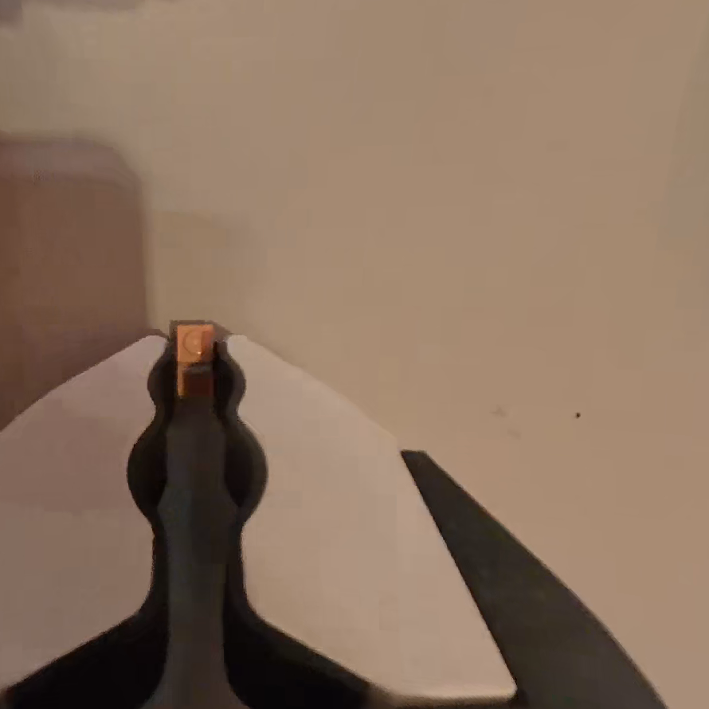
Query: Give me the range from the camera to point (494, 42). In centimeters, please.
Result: 17.2 cm
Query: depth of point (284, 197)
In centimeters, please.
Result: 15.3 cm
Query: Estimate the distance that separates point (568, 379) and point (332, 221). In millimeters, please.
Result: 69 mm
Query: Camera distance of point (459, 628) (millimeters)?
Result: 74 mm
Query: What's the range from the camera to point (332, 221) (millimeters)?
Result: 157 mm
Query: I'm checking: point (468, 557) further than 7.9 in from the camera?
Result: no
